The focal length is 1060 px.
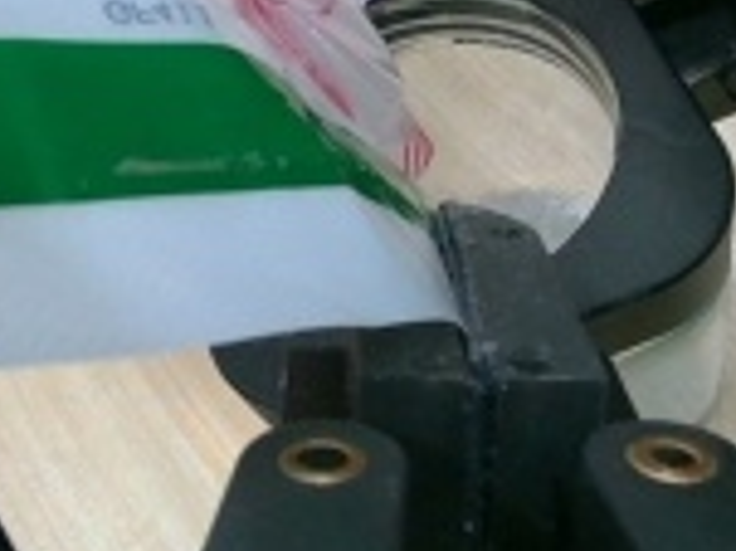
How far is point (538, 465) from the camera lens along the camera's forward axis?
0.082 meters

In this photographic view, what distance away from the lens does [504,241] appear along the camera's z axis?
0.114 m

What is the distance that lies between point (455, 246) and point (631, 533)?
0.049 m

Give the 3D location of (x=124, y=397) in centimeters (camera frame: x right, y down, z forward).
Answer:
(-5.6, 2.8, 24.3)

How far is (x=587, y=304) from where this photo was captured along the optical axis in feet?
0.440

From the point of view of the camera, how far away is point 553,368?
0.083 metres

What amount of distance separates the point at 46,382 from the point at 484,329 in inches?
7.26

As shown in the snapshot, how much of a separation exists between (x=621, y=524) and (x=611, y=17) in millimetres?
104

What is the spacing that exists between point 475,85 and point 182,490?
0.364ft

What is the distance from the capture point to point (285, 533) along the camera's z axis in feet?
0.217

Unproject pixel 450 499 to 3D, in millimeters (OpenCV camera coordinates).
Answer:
(6, 17, 83)

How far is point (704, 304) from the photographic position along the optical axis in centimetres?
14.4

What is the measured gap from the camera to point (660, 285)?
0.437ft

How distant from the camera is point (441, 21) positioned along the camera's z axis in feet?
0.557

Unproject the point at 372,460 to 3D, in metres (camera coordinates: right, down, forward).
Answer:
(0.000, 0.013, 0.074)

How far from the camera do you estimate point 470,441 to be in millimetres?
83
